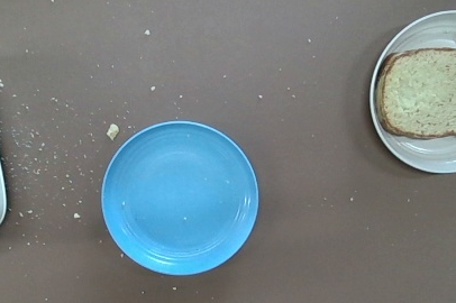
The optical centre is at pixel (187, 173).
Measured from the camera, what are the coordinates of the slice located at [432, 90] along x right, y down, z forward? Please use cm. (30.1, -10.2, 53.1)
